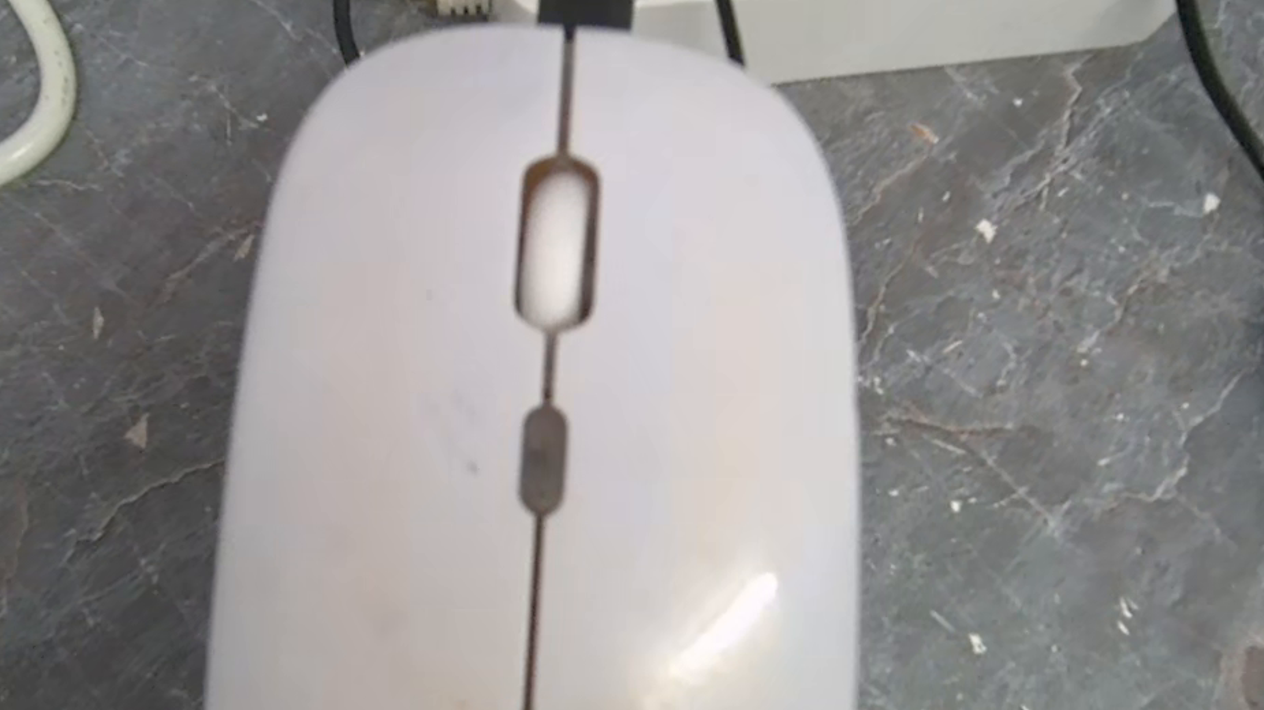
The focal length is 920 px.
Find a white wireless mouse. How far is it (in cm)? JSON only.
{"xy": [529, 668], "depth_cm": 7.6}
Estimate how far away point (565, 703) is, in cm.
7.6
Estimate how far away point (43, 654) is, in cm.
17.2
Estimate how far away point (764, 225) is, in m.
0.09
